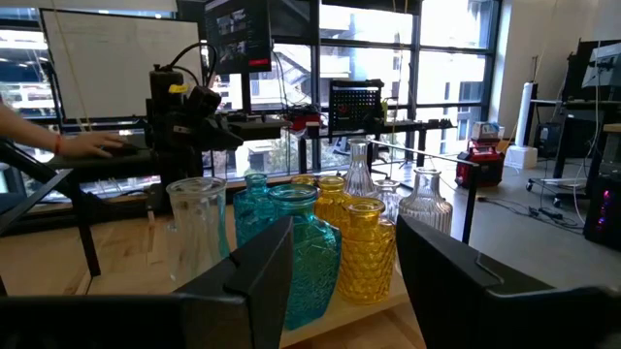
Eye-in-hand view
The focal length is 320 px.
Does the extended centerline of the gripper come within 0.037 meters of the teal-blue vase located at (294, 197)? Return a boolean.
false
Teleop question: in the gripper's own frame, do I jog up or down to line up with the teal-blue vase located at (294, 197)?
down
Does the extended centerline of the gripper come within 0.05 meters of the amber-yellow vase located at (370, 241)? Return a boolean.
false
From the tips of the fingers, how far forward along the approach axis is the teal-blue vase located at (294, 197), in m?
~0.151 meters
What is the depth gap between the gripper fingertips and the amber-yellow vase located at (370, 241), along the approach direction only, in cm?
~16.4 centimeters
